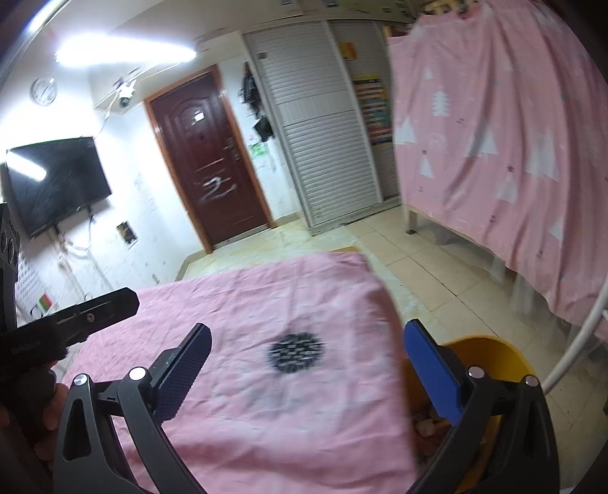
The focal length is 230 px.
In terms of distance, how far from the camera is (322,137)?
1.784 m

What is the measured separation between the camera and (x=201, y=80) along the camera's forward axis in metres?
1.749

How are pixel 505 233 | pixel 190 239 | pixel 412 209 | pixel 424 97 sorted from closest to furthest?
pixel 505 233 < pixel 424 97 < pixel 412 209 < pixel 190 239

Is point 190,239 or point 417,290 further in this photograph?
point 190,239

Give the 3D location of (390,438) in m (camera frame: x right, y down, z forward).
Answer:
(0.057, 0.118, 0.113)

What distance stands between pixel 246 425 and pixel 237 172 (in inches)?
100.50

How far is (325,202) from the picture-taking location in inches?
81.49

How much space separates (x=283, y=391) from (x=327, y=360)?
0.151ft

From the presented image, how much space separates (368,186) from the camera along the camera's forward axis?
2.075m

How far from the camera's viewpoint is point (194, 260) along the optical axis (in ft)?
8.547

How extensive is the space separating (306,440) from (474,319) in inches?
45.22

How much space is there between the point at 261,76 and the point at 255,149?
89.0 centimetres

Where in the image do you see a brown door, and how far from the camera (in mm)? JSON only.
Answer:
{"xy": [213, 160], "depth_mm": 2227}

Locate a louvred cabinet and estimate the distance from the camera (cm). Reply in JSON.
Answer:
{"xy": [323, 133], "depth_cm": 176.9}

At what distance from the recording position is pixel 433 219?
4.341 ft

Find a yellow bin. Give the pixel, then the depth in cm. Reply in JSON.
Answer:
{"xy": [490, 351], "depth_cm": 23.9}

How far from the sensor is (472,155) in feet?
2.813

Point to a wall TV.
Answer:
[53,182]

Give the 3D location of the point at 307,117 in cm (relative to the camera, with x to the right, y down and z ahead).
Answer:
(2.2, -117.9, 168.2)

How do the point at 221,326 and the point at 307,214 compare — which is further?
the point at 307,214

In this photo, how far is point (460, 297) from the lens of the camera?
1043 mm
